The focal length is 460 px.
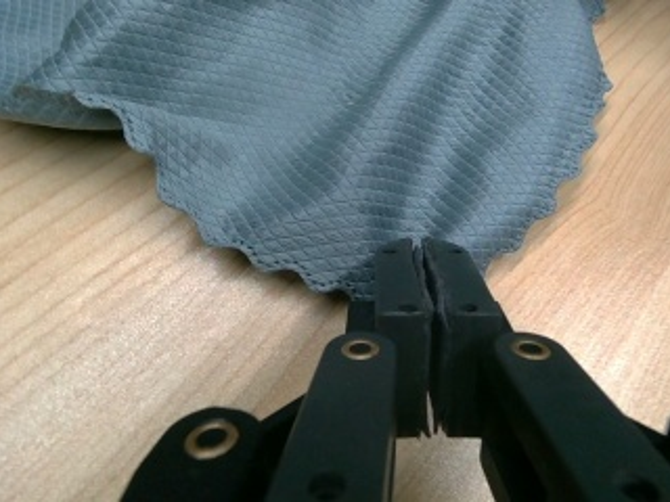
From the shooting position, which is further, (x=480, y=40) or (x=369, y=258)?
(x=480, y=40)

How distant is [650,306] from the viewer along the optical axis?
11.5 cm

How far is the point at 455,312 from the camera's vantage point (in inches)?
2.88

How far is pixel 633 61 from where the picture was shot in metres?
0.153

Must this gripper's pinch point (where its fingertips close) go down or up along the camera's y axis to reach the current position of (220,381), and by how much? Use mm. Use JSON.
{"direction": "down", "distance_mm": 22}

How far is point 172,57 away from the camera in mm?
113

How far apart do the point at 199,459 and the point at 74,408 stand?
61mm

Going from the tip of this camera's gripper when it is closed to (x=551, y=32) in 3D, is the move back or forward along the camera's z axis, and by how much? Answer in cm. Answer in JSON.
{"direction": "forward", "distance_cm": 2.8}

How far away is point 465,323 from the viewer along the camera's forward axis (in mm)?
73

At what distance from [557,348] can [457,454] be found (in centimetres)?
4.4

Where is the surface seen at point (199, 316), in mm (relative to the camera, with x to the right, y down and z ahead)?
(-31, 16, 110)

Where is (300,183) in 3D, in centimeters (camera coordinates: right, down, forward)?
(-0.8, -1.6, 10.7)

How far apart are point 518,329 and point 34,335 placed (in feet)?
0.371

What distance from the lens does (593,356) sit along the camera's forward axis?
10.9cm

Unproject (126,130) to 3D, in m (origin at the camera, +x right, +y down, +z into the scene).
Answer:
(-0.045, -0.026, 0.102)

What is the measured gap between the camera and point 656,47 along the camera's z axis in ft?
0.514

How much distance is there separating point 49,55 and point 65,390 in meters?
0.080

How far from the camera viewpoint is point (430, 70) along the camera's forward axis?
0.124m

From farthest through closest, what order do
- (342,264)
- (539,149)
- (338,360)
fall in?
(539,149), (342,264), (338,360)

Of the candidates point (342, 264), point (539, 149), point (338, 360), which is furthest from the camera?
point (539, 149)

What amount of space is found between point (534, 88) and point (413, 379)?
10.2 cm

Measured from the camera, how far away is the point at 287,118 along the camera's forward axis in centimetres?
12.0

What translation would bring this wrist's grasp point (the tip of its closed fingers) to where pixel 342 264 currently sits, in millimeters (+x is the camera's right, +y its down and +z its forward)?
(-17, -5, -14)

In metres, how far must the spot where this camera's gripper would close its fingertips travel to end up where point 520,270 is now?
0.030

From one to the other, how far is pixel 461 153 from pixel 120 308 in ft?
0.302

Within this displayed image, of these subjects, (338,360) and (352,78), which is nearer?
(338,360)

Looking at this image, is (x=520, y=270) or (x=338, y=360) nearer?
(x=338, y=360)
